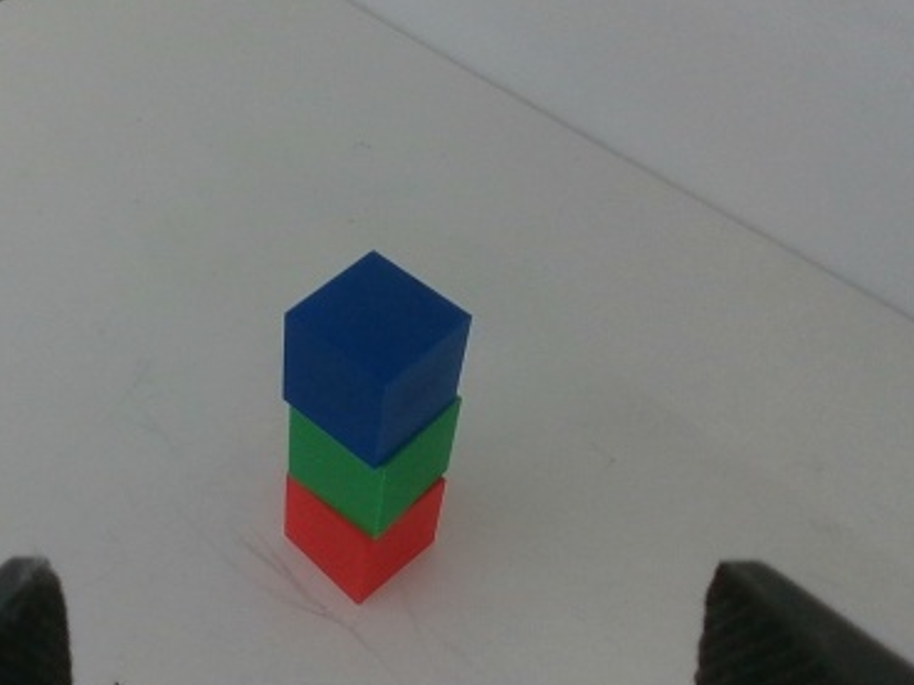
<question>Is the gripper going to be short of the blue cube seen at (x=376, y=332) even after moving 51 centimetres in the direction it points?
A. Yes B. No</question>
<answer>B. No</answer>
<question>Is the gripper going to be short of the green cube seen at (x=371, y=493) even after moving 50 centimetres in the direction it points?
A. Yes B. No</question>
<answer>B. No</answer>
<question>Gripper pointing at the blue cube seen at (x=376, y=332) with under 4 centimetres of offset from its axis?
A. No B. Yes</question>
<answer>A. No</answer>
